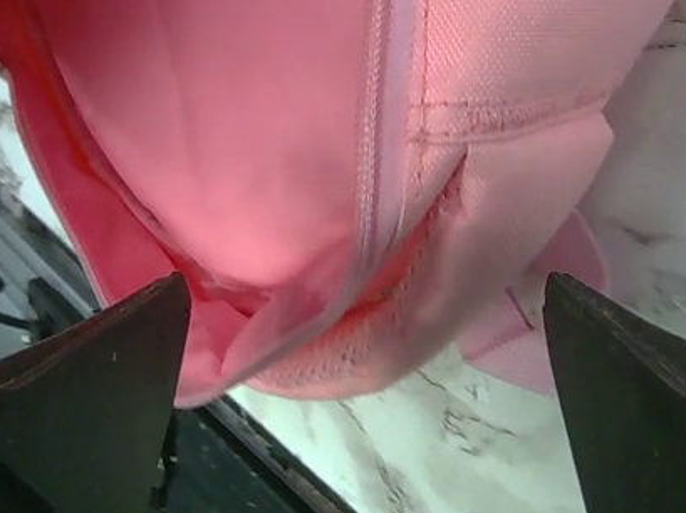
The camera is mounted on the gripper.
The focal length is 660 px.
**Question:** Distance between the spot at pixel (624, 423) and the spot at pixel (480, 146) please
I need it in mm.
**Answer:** 59 millimetres

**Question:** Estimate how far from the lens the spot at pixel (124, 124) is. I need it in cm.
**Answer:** 27.1 centimetres

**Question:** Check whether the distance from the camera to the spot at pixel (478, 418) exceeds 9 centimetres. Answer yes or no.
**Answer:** yes

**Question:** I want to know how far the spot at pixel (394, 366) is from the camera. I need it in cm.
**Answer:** 16.1 centimetres

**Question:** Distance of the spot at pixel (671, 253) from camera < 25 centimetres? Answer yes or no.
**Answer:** yes

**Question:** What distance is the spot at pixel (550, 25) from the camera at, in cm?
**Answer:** 11.8 centimetres

